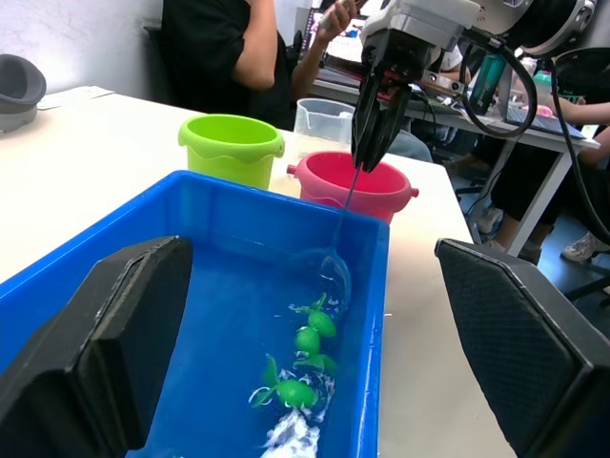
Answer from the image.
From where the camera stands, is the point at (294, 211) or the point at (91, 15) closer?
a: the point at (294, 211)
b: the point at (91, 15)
a
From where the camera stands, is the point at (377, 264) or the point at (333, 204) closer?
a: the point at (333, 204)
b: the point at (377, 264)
b
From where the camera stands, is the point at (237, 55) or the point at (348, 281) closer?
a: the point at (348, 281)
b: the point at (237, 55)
a
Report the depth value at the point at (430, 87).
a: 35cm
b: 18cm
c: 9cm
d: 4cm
a
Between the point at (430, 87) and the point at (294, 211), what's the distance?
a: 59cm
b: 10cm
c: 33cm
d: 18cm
d
